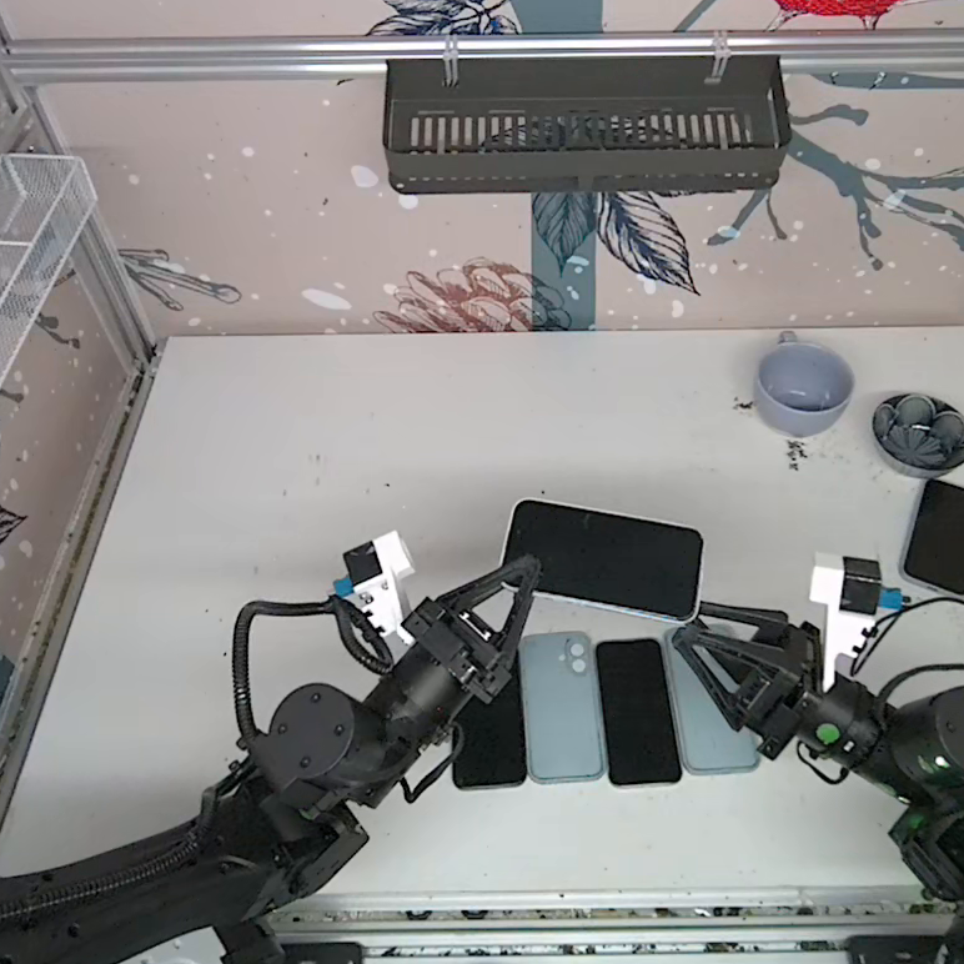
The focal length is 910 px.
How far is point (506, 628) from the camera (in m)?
0.65
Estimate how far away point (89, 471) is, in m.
1.18
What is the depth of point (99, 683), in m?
0.93
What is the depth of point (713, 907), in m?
0.81
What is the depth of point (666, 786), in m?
0.85
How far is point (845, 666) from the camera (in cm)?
66.1
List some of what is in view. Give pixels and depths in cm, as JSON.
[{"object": "black phone", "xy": [638, 723], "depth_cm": 89.1}, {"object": "lavender cup", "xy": [803, 388], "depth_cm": 114.6}, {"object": "black phone right side", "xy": [944, 548], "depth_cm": 101.7}, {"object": "dark grey small bowl", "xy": [919, 433], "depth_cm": 111.7}]
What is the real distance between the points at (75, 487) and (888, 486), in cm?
101.1
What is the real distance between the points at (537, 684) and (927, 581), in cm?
44.2
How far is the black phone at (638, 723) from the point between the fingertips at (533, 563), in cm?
29.6
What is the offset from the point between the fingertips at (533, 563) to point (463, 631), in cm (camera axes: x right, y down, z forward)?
-5.0, 4.2, -4.1
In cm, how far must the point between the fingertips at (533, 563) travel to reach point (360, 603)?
13.6
